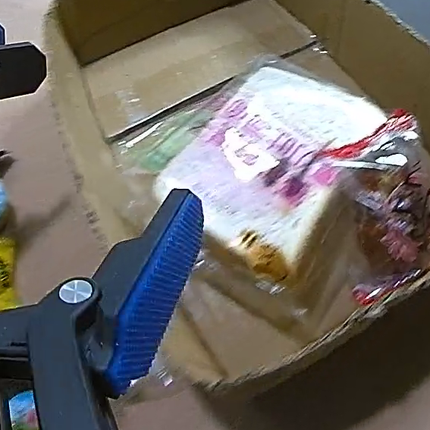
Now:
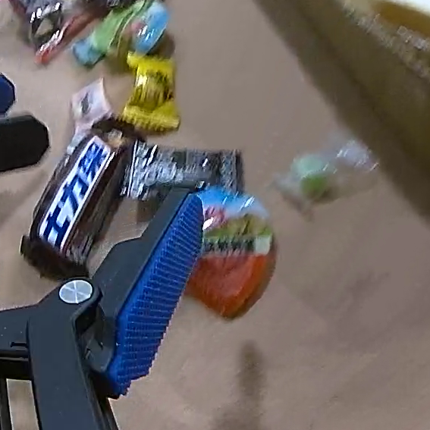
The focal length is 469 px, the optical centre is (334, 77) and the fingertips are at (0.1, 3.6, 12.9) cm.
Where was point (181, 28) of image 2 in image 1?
[22, 204]
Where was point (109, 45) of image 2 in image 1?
out of view
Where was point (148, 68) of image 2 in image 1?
out of view
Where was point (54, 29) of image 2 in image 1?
out of view
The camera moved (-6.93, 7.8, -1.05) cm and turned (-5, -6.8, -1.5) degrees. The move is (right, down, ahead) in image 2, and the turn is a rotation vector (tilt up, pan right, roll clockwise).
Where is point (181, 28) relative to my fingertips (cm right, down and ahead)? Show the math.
Match in image 1: (22, 204)
Lens distortion: too large to triangulate
Depth by eye ≈ 26.3 cm
Right of the camera ≈ -9.0 cm
Down from the camera ≈ -2.9 cm
From the fingertips = (right, down, depth) - fingertips = (-9.0, -2.9, 26.3) - (0.1, 3.6, 12.9) = (-9.1, -6.5, 13.4) cm
Between the fingers? no
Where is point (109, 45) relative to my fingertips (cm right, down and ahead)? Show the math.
Match in image 1: out of view, so can't triangulate
Depth by eye ≈ 23.6 cm
Right of the camera ≈ -12.4 cm
Down from the camera ≈ -1.7 cm
From the fingertips = (right, down, depth) - fingertips = (-12.4, -1.7, 23.6) - (0.1, 3.6, 12.9) = (-12.5, -5.3, 10.7) cm
Between the fingers? no
